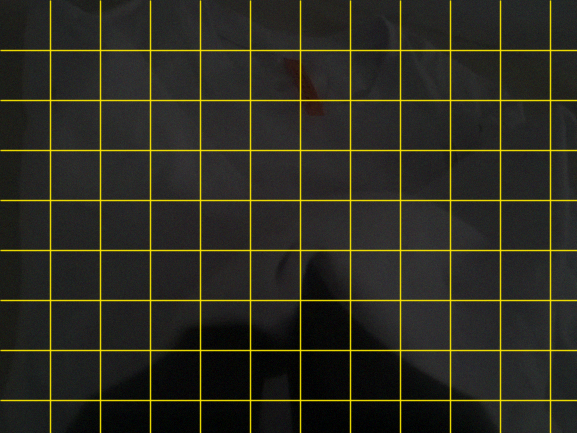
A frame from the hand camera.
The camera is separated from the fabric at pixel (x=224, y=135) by 284 mm.
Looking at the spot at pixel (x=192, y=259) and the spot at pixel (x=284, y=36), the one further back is the spot at pixel (x=284, y=36).
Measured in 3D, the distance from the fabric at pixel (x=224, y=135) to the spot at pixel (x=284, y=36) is 119 mm.
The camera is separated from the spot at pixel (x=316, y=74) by 352 mm.
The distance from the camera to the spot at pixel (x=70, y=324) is 198 mm.
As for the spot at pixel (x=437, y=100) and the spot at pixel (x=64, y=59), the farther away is the spot at pixel (x=437, y=100).
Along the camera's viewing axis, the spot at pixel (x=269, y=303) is 89 mm out.
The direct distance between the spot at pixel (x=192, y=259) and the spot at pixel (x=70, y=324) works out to 62 mm.
